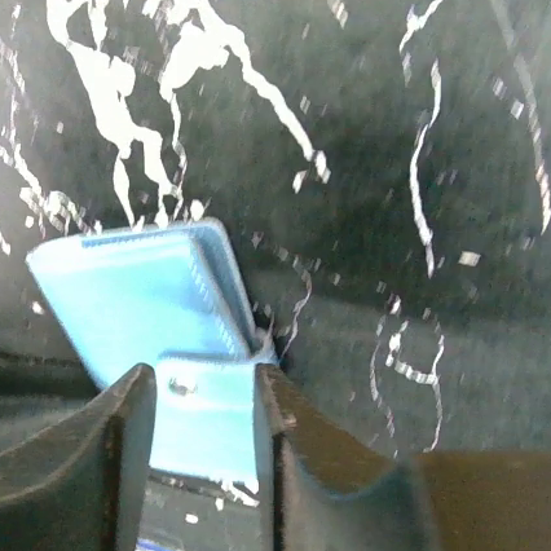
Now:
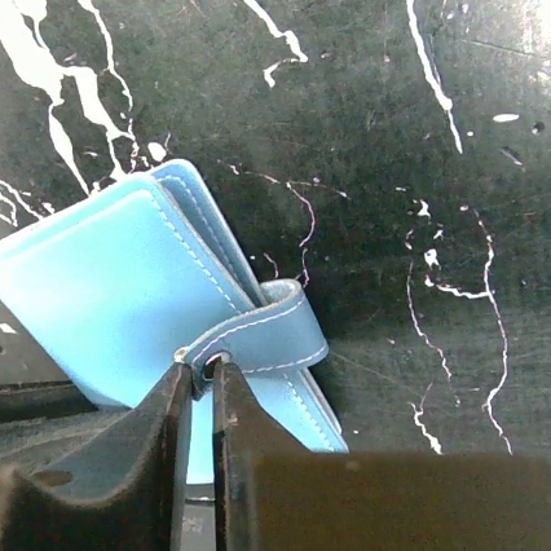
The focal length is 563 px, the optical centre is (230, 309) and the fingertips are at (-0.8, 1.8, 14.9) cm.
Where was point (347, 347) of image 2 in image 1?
[316, 390]
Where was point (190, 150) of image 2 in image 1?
[224, 217]
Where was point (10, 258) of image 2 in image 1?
[62, 268]
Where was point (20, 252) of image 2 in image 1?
[71, 267]
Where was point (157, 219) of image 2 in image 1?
[186, 270]
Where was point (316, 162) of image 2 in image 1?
[321, 251]
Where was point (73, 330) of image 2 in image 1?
[105, 340]
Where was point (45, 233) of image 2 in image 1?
[94, 256]
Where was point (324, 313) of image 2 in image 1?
[304, 362]
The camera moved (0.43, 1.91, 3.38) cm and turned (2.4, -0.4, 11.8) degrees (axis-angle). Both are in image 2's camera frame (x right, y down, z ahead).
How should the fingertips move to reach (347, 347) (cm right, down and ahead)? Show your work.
In image 1: (316, 390)
Lens distortion: small
Corrected for the turn = (316, 390) rotated by (-2.4, 0.4, -11.8) degrees = (338, 394)
Disparity in y = 394 - 347 = 47 px
Pixels from centre = 394 - 309 = 85 px
Depth = (focal length * move down - pixels from centre * move ahead) / disparity = (563 * 1.91 - 85 * 3.38) / 47 = (1075.33 - 287.3) / 47 = 788.03 / 47 = 16.8 cm
Right of the camera = (x - centre x) * depth / focal length = (347 - 230) * 16.8 / 563 = 3.5 cm
Down from the camera = (y - centre y) * depth / focal length = (347 - 309) * 16.8 / 563 = 1.1 cm
From the fingertips = (right, down, depth) - fingertips = (3.5, 1.1, 16.8) - (-0.8, 1.8, 14.9) = (4.3, -0.7, 1.9) cm
Between the fingers? no
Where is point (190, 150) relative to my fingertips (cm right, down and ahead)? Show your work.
In image 1: (224, 217)
Lens distortion: small
Corrected for the turn = (224, 217) rotated by (-2.4, 0.4, -11.8) degrees = (212, 244)
Disparity in y = 244 - 150 = 94 px
Pixels from centre = 244 - 309 = -65 px
Depth = (focal length * move down - pixels from centre * move ahead) / disparity = (563 * 1.91 - (-65) * 3.38) / 94 = (1075.33 - (-219.7)) / 94 = 1295.03 / 94 = 13.8 cm
Right of the camera = (x - centre x) * depth / focal length = (190 - 230) * 13.8 / 563 = -1.0 cm
Down from the camera = (y - centre y) * depth / focal length = (150 - 309) * 13.8 / 563 = -3.9 cm
From the fingertips = (right, down, depth) - fingertips = (-1.0, -3.9, 13.8) - (-0.8, 1.8, 14.9) = (-0.2, -5.7, -1.1) cm
Between the fingers? no
